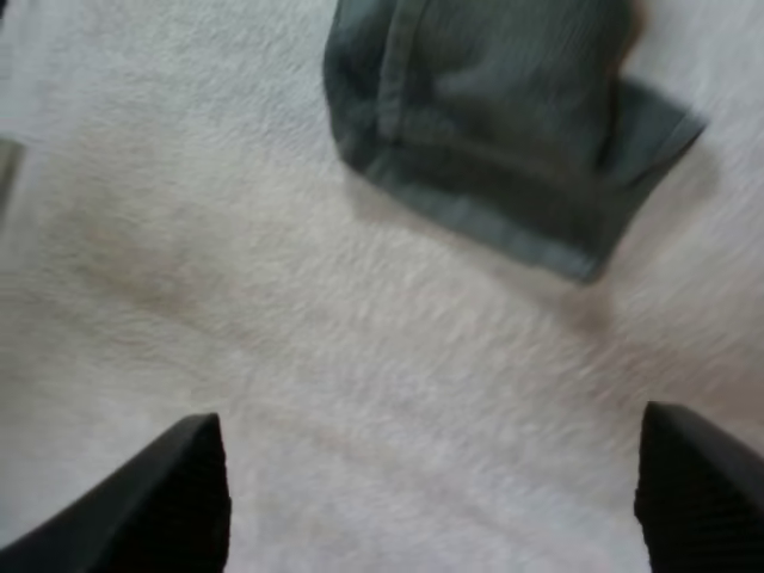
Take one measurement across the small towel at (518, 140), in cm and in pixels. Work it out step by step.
True span ≈ 17.2 cm
Edge pixels: (337, 140), (692, 140)
Apparent span = 692 - 337 = 355 px
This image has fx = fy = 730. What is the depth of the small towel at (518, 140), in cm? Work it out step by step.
Depth = focal length · true span / apparent span = 730 · 17.2 / 355 = 35.4 cm
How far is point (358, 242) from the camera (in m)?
0.39
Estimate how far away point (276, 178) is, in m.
0.42
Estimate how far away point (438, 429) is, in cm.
35.5
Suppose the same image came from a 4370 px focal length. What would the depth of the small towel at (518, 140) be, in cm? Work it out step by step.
Depth = focal length · true span / apparent span = 4370 · 17.2 / 355 = 211.7 cm
